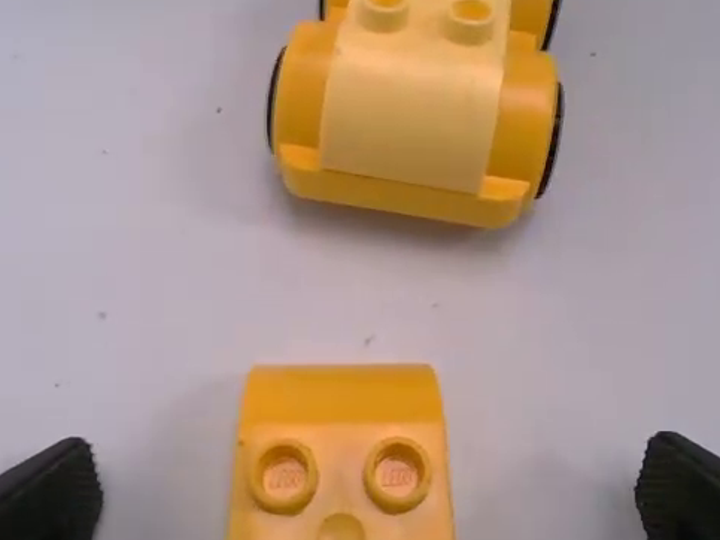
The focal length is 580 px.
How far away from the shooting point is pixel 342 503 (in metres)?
0.08

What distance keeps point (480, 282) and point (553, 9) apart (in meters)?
0.08

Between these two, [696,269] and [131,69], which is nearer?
[696,269]

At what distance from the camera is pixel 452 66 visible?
0.11 meters

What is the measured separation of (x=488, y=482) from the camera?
0.347 ft

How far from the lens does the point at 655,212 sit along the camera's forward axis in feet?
0.46

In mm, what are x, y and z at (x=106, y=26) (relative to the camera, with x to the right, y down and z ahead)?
(-75, -72, 170)

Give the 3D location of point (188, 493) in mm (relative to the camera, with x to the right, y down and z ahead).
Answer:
(-30, 39, 104)

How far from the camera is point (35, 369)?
0.376 ft

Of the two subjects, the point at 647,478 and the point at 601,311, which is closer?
the point at 647,478

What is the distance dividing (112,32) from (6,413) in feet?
0.37

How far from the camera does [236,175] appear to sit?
5.57 inches

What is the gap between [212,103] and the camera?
6.07 inches

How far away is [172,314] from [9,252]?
4.1 centimetres

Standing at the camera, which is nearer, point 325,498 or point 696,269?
point 325,498

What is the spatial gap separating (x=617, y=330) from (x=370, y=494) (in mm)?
69

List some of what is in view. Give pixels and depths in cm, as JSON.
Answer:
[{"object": "brick", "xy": [339, 490], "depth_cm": 8.4}]

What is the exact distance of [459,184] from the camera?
4.49 inches
